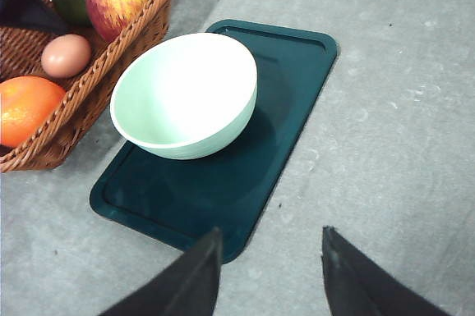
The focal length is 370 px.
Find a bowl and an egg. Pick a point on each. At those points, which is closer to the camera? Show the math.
Bowl: pixel (183, 101), depth ≈ 37.1 cm
Egg: pixel (66, 54), depth ≈ 41.2 cm
Compare the depths: 37.1 < 41.2
Answer: bowl
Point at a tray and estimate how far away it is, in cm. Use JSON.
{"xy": [172, 201], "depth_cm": 33.5}
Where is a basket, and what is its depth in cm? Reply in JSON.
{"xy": [46, 148], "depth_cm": 34.9}
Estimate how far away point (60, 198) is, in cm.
36.4
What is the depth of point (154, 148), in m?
0.289
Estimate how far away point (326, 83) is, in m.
0.380
